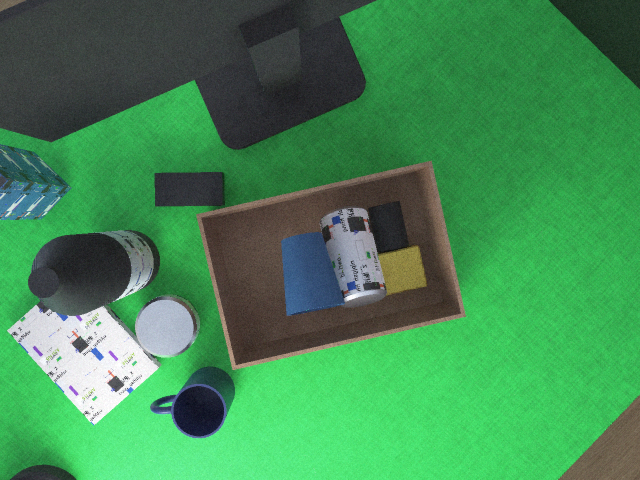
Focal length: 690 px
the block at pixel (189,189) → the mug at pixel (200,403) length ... 12.0 inches
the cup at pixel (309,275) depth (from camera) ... 32.7 inches
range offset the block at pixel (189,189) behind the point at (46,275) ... 11.2 inches
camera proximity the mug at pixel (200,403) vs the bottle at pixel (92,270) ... the bottle
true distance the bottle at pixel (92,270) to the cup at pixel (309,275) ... 10.0 inches
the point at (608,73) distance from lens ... 38.2 inches
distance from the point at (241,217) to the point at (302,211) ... 3.4 inches
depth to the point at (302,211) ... 38.2 inches
